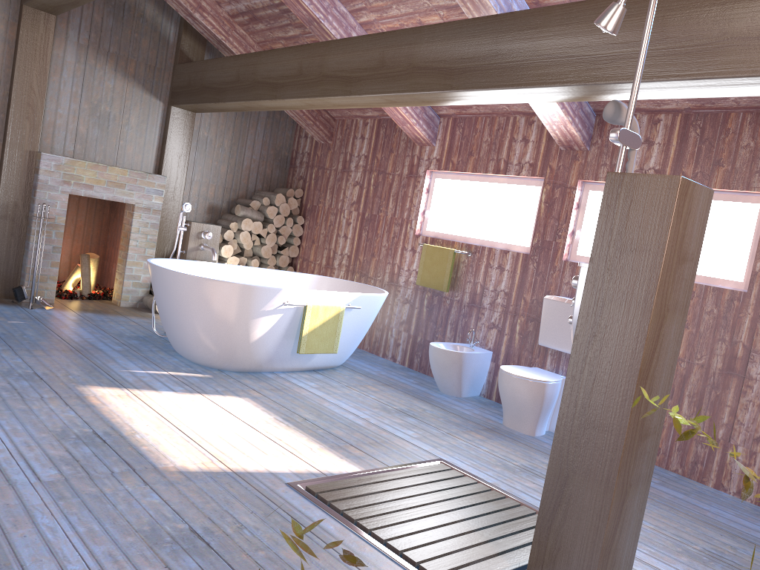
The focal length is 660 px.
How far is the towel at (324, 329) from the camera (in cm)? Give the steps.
Opposite edges: (321, 305), (321, 353)
True span ≈ 34.5 cm
Span in pixels = 353 - 305 = 48 px
Distance = focal length × true span / span in pixels = 660 × 34.5 / 48 = 474.4 cm
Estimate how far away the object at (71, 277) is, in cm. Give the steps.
Opposite edges: (80, 265), (62, 290)
True span ≈ 30.4 cm
Span in pixels = √((80 - 62)² + (290 - 265)²) = 31 px
Distance = focal length × true span / span in pixels = 660 × 30.4 / 31 = 647.2 cm
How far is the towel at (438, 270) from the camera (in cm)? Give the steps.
Opposite edges: (439, 246), (432, 288)
True span ≈ 36.4 cm
Span in pixels = √((439 - 432)² + (288 - 246)²) = 43 px
Distance = focal length × true span / span in pixels = 660 × 36.4 / 43 = 558.7 cm
